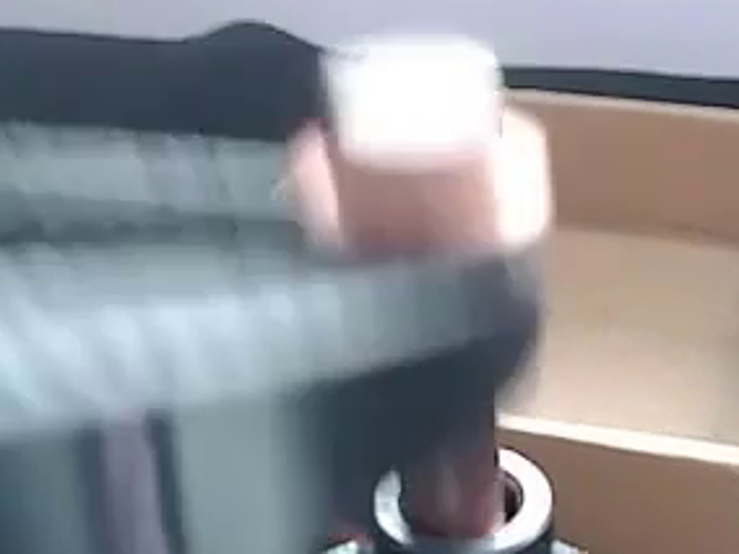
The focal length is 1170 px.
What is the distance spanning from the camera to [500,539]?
0.372 ft

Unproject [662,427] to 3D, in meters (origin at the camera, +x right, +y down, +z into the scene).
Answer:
(0.076, 0.039, 0.298)

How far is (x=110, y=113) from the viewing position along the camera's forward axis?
51.5 cm

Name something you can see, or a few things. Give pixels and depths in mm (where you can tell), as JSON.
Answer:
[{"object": "open cardboard box", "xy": [664, 492], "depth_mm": 240}, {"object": "copper bolt", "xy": [422, 172]}]

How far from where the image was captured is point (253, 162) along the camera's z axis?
461mm

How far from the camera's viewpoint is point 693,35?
1.561ft

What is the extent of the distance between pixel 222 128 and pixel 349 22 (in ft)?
0.323

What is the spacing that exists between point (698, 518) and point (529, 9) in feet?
1.022

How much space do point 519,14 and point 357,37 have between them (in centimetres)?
8.2

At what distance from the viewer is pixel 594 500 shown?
0.250 meters

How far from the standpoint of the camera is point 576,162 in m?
0.380

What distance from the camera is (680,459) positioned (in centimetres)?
23.3

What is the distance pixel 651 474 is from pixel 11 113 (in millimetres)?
372

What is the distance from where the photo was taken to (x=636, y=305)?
34.3cm

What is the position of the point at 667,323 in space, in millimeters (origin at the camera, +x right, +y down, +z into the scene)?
(86, 13, 334)
